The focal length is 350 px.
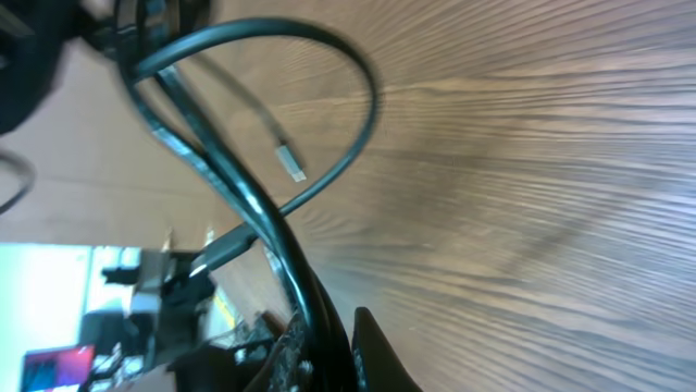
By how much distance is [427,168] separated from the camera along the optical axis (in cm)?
35.1

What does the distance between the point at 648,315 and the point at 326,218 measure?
13.91 inches

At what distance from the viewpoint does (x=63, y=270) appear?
3128 mm

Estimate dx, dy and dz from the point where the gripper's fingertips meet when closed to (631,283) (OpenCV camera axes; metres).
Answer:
(0.173, 0.019, 0.116)

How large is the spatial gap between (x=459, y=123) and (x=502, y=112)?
0.141 feet

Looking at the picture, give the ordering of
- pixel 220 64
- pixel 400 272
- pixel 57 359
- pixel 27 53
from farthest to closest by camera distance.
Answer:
pixel 57 359 → pixel 220 64 → pixel 400 272 → pixel 27 53

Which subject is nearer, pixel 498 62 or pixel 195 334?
pixel 498 62

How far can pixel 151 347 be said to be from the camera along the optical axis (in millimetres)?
3164

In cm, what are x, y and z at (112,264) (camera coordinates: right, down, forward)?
(-86.0, 25.6, 129.5)

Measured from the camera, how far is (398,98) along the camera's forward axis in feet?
1.303

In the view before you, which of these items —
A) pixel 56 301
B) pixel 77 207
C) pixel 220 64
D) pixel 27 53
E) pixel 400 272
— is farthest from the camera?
pixel 56 301

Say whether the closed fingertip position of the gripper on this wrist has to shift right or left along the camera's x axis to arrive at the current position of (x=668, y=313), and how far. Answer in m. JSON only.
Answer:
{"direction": "right", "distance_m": 0.181}

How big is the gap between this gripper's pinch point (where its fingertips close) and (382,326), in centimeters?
30.6

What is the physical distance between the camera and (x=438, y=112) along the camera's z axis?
347mm

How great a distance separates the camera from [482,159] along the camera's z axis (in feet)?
0.992

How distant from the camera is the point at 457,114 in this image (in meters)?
0.329

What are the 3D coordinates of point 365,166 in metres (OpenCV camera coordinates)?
(0.025, -0.035, 0.432)

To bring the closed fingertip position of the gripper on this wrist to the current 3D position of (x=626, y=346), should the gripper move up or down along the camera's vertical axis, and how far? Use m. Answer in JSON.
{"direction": "down", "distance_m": 0.056}

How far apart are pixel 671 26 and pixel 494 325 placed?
227mm

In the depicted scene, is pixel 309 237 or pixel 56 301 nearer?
pixel 309 237

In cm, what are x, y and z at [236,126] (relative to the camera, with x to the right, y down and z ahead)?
(-26.8, -16.7, 87.0)

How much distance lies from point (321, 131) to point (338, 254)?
7.37 inches

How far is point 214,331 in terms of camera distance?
337.3 centimetres

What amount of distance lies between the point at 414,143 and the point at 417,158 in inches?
0.66

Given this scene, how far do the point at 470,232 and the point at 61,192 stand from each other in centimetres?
85.9

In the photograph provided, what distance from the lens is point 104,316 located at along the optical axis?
3141 mm

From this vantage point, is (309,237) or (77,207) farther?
(77,207)
